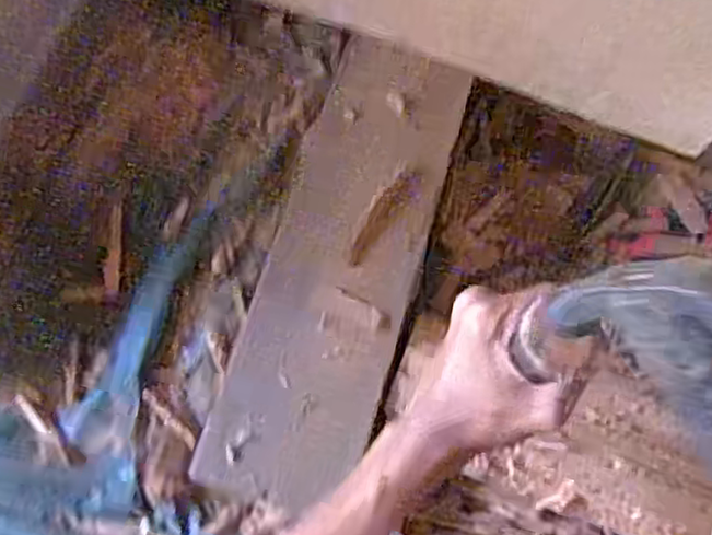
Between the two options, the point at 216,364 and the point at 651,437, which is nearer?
the point at 651,437

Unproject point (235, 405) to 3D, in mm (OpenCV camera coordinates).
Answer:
(-86, 98, 544)

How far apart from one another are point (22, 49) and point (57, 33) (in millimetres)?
34

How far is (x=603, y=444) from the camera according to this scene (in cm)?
56.2

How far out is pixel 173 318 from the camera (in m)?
0.632

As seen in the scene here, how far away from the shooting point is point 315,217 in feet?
1.965

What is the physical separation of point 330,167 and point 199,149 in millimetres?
131

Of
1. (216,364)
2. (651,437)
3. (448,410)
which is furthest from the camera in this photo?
(216,364)

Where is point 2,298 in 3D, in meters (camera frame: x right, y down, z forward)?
(-0.280, 0.024, 0.606)

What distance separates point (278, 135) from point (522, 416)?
37.9cm

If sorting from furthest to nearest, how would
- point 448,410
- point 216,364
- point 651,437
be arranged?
point 216,364 > point 651,437 > point 448,410

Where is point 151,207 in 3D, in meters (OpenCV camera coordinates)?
(-0.175, -0.052, 0.655)

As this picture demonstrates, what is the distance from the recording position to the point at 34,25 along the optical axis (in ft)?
1.964

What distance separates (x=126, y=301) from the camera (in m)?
0.635

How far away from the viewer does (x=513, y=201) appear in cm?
69.6

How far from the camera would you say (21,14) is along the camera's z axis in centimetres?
58.8

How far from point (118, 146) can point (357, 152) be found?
20.6 centimetres

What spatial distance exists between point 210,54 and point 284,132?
0.318 ft

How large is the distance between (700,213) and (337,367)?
391mm

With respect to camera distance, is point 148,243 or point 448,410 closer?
point 448,410

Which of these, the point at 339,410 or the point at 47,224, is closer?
the point at 339,410

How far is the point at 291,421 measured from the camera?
55.5 cm

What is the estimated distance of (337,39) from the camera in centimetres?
69.9
